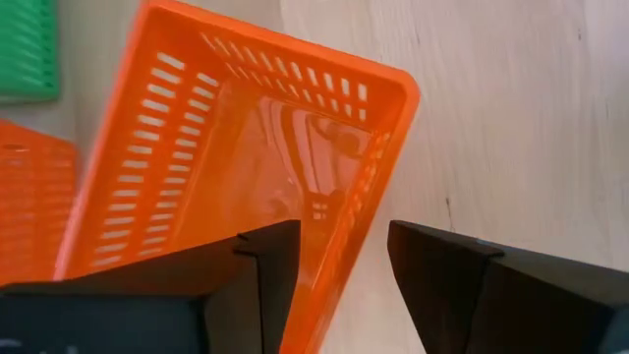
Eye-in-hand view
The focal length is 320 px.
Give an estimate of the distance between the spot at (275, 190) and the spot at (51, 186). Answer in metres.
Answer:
About 0.133 metres
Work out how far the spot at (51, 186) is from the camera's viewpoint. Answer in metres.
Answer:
About 0.185 metres
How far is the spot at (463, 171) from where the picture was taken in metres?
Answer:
About 0.149 metres
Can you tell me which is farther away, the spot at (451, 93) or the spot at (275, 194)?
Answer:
The spot at (275, 194)
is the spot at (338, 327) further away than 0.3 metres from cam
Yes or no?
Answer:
No
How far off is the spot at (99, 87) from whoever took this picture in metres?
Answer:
About 0.193 metres
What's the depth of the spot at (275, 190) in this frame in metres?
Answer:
About 0.177 metres
